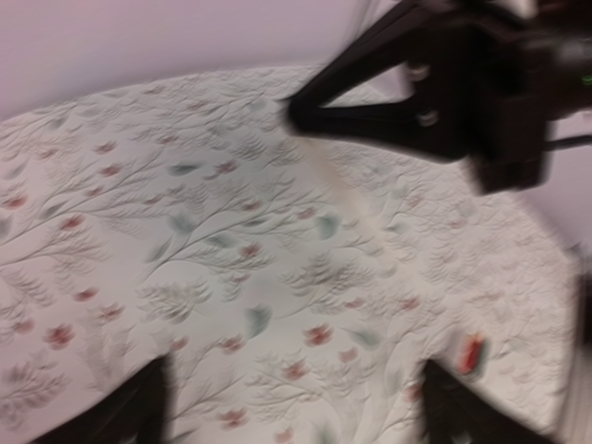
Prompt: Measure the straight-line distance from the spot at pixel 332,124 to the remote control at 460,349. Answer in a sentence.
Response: The distance from the spot at pixel 332,124 to the remote control at 460,349 is 23.8 centimetres.

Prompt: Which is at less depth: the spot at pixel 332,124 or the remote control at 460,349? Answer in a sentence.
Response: For the spot at pixel 332,124 versus the remote control at 460,349, closer to the camera is the spot at pixel 332,124.

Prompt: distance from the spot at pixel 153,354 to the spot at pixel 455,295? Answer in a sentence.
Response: The 3D distance between the spot at pixel 153,354 and the spot at pixel 455,295 comes to 29.7 centimetres.

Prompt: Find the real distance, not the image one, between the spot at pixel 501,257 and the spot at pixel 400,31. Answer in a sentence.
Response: A string stretched from the spot at pixel 501,257 to the spot at pixel 400,31 would measure 40.5 centimetres.

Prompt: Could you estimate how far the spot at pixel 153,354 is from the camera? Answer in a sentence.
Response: The spot at pixel 153,354 lies at roughly 18.9 centimetres from the camera.

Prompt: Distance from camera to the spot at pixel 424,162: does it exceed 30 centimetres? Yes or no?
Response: Yes.

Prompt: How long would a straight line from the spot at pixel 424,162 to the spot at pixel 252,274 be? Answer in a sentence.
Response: The 3D distance between the spot at pixel 424,162 and the spot at pixel 252,274 comes to 36.0 centimetres.

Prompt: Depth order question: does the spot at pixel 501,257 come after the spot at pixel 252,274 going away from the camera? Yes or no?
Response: Yes.

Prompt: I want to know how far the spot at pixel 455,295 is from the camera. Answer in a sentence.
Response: From the lens, the spot at pixel 455,295 is about 30.7 centimetres away.

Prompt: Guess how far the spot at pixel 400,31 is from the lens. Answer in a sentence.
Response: The camera sees the spot at pixel 400,31 at a depth of 9.3 centimetres.

